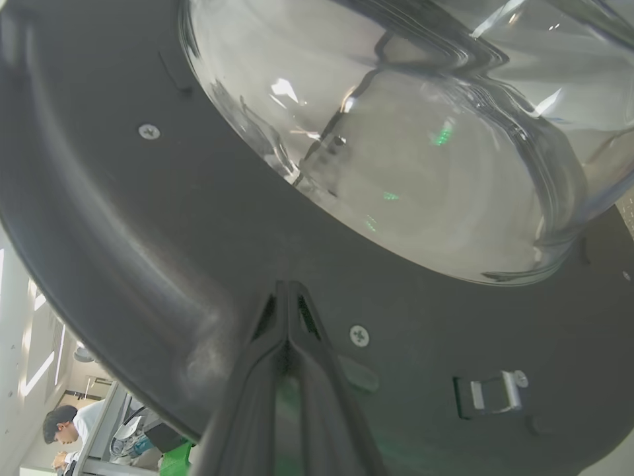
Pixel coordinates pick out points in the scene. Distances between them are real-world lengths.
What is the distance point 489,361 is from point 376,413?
0.063m

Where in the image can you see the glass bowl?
[416, 132]

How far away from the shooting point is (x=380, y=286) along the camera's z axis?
14.4 cm

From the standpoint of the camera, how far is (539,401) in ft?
0.478

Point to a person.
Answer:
(66,427)

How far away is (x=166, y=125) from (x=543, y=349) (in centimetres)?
20.1

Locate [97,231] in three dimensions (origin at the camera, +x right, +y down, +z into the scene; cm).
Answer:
(-7.9, -0.3, 10.8)

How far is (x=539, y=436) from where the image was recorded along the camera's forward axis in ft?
0.448

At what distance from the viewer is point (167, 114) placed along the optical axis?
0.456 ft

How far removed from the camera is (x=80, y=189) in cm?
10.9

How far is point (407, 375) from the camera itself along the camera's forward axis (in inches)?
4.98

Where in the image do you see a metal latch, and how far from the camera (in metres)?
(488, 393), 0.138 metres

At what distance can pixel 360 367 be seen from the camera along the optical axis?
121 millimetres

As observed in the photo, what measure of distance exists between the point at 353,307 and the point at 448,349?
46 mm

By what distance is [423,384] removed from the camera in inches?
5.03

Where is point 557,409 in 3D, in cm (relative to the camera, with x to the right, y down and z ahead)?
(10.7, 7.6, 14.8)

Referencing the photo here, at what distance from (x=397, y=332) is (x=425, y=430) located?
0.037 metres

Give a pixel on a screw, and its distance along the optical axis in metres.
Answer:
[359, 336], 0.127 metres
